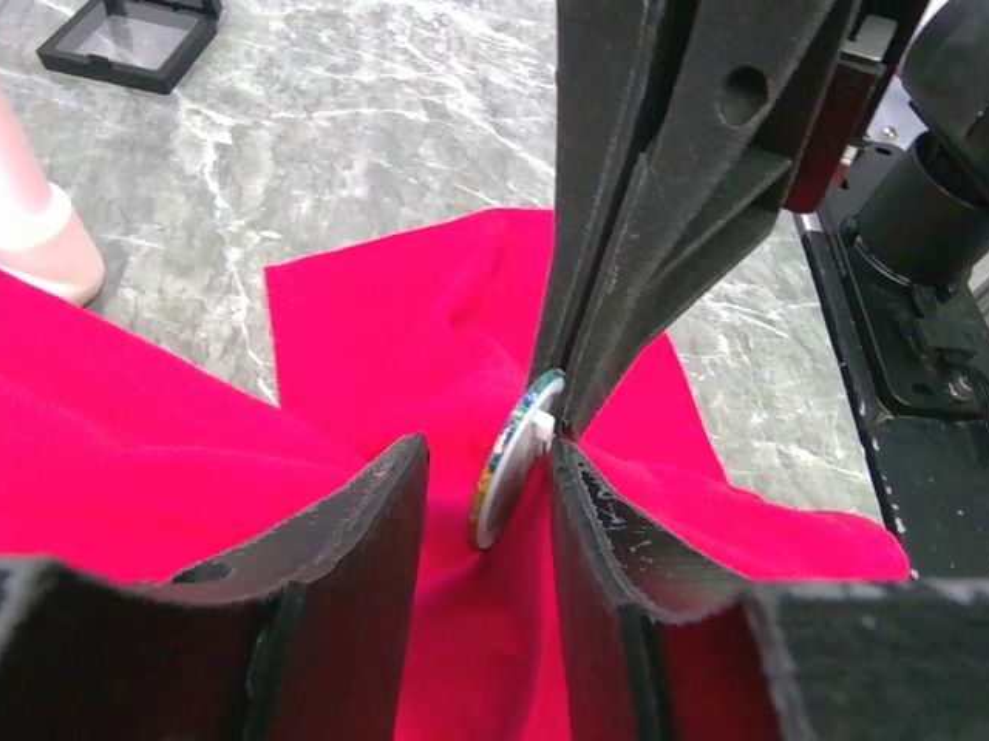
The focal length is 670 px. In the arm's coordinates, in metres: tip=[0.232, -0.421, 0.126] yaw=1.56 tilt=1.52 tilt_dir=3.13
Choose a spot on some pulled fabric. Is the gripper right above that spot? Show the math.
Pulled fabric: at (64, 446)
Where the gripper would land: (462, 601)
Gap right in the image ≈ -0.137 m
Gap up in the image ≈ 0.036 m
Image right, in the arm's axes = (cos(yaw), sin(yaw)) = (cos(1.56), sin(1.56)) = (0.011, 1.000)
Image up, in the arm's axes = (-sin(yaw), cos(yaw)) = (-1.000, 0.011)
Move = gap right · image right + gap up · image up = -0.137 · (0.011, 1.000) + 0.036 · (-1.000, 0.011) = (-0.038, -0.137) m
New position = tip + move = (0.232, -0.421) + (-0.038, -0.137) = (0.194, -0.558) m
Distance to move = √((-0.038)² + (-0.137)²) = 0.142 m
Lined up (within 0.02 m)? 0.142 ≥ 0.02, so no
